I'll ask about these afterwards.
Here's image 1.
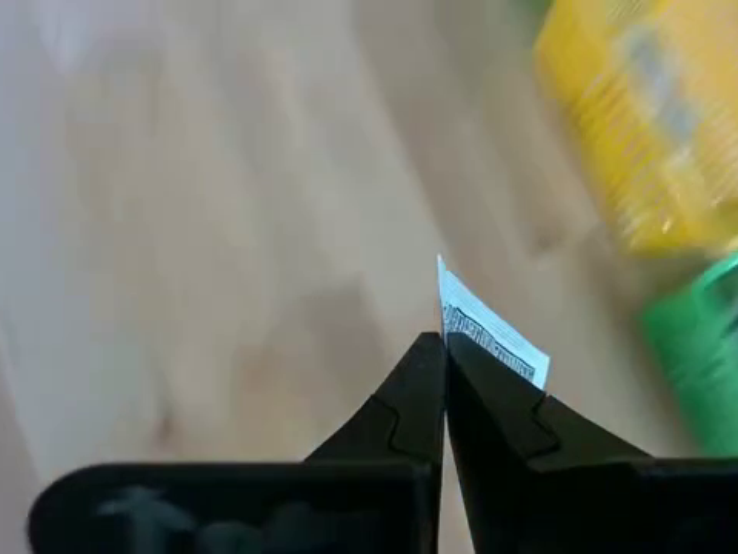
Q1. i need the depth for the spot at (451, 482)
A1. 208 mm.

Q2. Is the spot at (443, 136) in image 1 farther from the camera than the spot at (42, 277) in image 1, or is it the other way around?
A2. The spot at (443, 136) in image 1.

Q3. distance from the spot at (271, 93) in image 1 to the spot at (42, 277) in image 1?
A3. 116 mm.

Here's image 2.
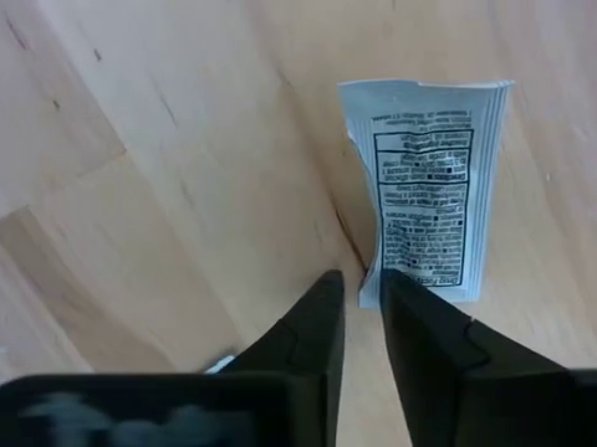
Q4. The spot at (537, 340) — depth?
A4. 105 mm.

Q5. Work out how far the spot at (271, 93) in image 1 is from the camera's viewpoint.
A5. 224 mm.

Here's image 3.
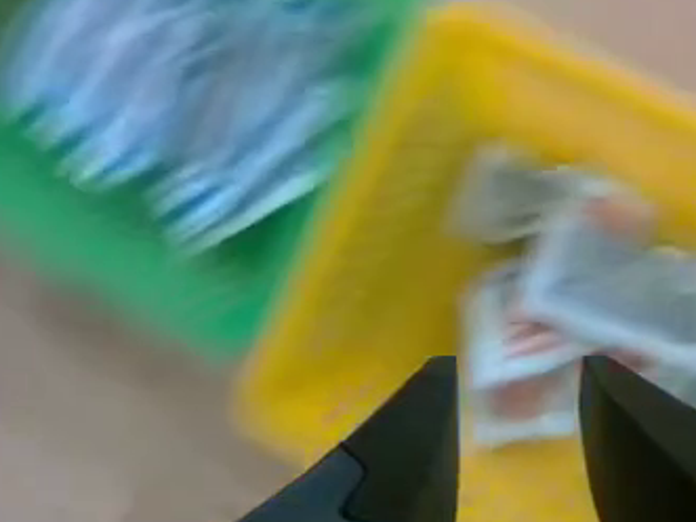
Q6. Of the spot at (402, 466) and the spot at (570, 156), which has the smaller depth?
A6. The spot at (402, 466).

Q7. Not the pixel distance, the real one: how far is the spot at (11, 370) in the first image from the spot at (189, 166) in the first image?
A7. 96 mm.

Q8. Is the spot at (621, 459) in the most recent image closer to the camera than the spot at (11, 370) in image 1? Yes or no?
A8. Yes.

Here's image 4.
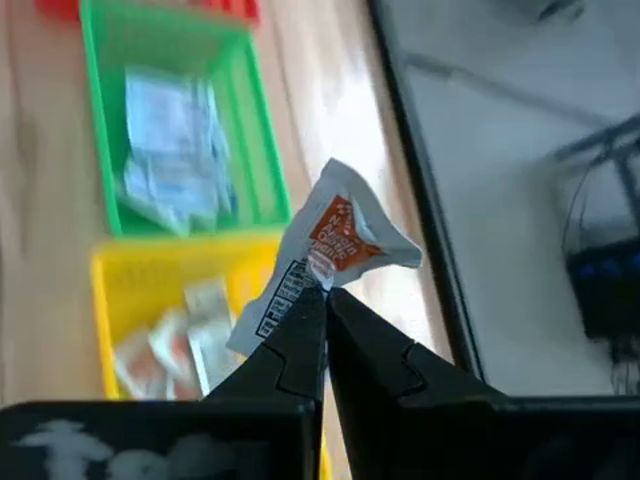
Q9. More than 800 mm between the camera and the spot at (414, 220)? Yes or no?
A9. No.

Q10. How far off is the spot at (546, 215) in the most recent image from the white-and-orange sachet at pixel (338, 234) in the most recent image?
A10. 2796 mm.

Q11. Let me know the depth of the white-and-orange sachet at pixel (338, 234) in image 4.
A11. 115 mm.

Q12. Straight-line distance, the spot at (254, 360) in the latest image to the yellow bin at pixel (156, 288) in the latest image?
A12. 225 mm.

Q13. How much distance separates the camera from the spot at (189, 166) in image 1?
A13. 210 mm.

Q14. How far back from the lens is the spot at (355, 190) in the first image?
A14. 223 mm.

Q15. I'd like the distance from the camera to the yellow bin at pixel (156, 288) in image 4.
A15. 272 mm.

